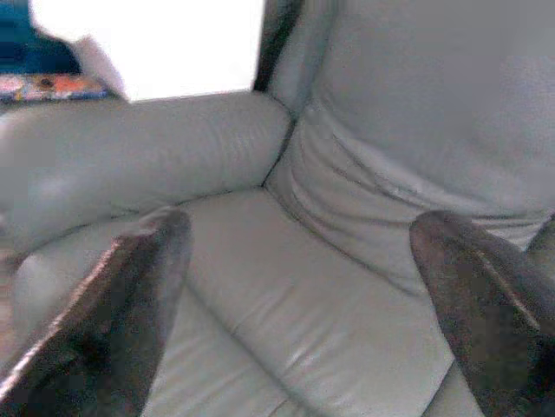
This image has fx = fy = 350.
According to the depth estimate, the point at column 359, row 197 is 66.7 cm from the camera.
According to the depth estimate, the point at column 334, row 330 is 53.3 cm from the camera.
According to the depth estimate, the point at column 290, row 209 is 75.9 cm from the camera.
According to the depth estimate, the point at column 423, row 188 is 60.5 cm from the camera.
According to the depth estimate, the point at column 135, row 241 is 7.4 cm from the camera.
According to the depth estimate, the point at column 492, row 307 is 6.7 cm from the camera.
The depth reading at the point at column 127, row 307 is 6.3 cm.
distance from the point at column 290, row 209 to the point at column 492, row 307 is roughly 69.2 cm
